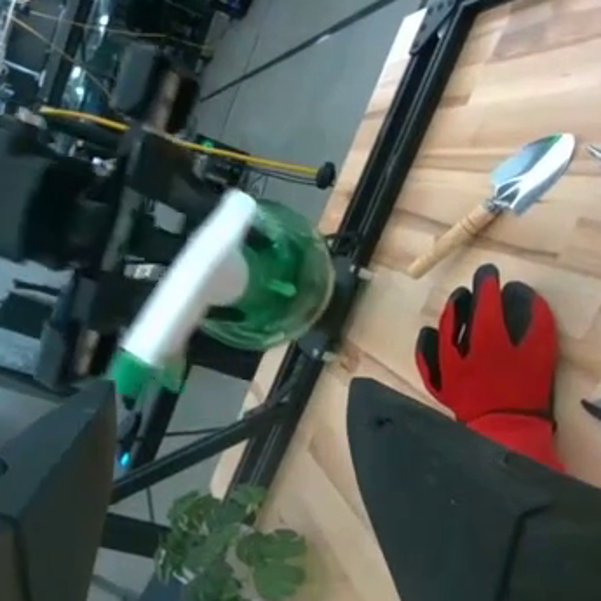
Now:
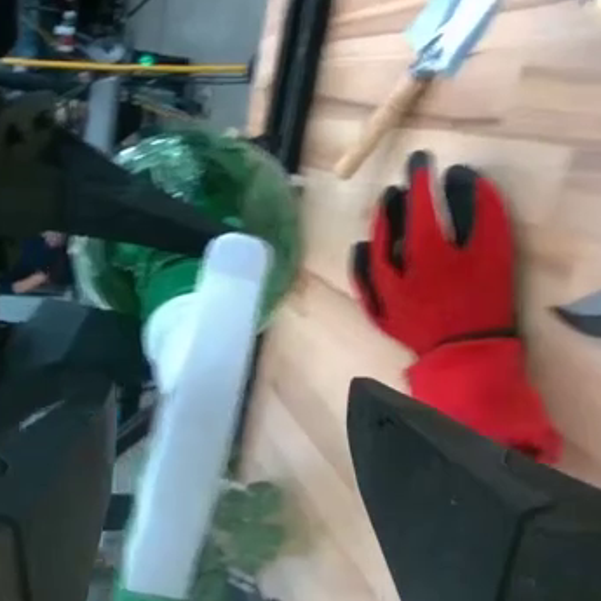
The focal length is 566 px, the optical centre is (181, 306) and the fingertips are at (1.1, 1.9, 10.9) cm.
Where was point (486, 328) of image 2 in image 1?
[526, 408]
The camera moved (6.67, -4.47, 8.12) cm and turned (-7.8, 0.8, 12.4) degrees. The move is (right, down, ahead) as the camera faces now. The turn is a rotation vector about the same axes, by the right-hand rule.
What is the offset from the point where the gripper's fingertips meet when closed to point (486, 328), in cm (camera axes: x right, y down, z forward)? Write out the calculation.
Match in image 1: (526, 408)
Lens distortion: small
With the camera's turn undone = (526, 408) rotated by (7.8, -0.8, -12.4) degrees = (519, 256)
Parallax in y = 256 - 328 = -72 px
Pixels from centre = 256 - 306 = -50 px
Depth = (focal length * move down - pixels from centre * move ahead) / parallax = (566 * (-4.47) - (-50) * 8.12) / (-72) = (-2530.02 - (-406)) / (-72) = -2124.02 / (-72) = 29.5 cm
Right of the camera ~ 16.1 cm
Down from the camera ~ 1.1 cm
Offset = (right, down, depth) - fingertips = (16.1, 1.1, 29.5) - (1.1, 1.9, 10.9) = (15.0, -0.8, 18.6) cm
Between the fingers? no
